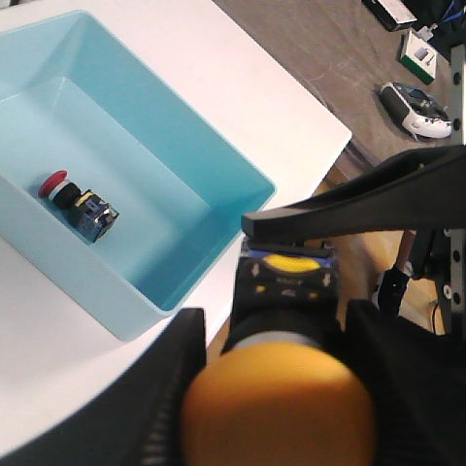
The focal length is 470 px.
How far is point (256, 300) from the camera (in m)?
0.120
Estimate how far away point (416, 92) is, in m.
1.122
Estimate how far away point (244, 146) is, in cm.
75.9
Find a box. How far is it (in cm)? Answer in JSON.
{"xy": [69, 102], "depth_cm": 61.0}
